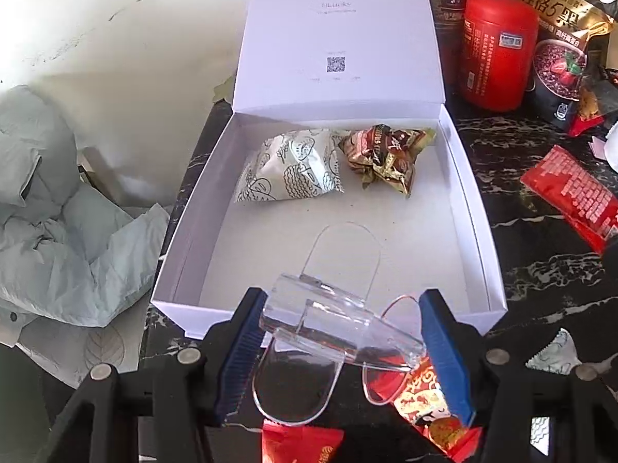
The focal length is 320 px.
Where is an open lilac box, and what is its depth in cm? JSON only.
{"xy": [479, 240], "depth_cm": 21.1}
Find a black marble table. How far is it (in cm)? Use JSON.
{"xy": [561, 291], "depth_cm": 21.7}
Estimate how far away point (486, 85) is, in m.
0.363
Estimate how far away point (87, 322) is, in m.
0.419
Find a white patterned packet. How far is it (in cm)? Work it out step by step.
Pixel: (292, 172)
Edge pixels: (283, 133), (289, 199)
Size in the image = √((289 - 283)² + (199 - 133)²) = 66 px
True size ≈ 6.1 cm
Depth = focal length · true size / size in the image = 320 · 6.1 / 66 = 29.6 cm
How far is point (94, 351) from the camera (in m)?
0.432
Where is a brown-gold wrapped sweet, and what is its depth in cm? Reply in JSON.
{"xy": [386, 157], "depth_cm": 26.5}
